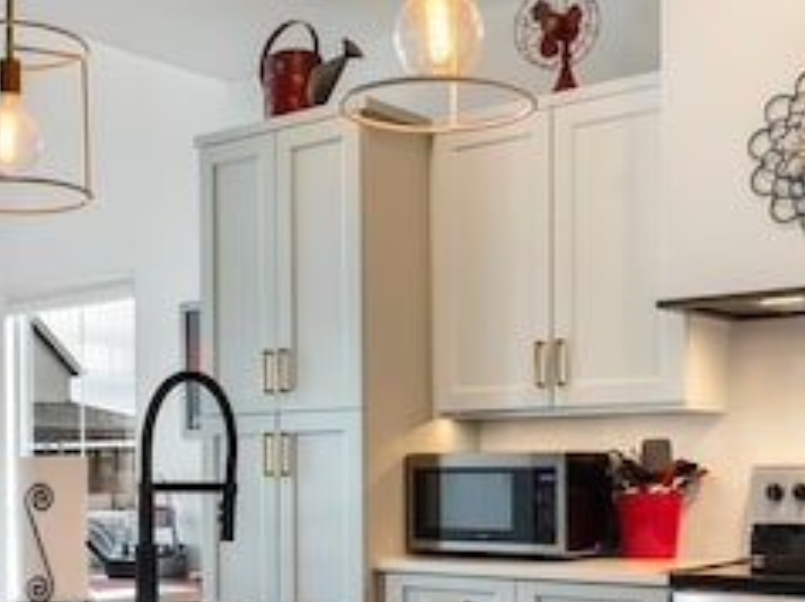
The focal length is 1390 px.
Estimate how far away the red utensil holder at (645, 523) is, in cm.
407.8
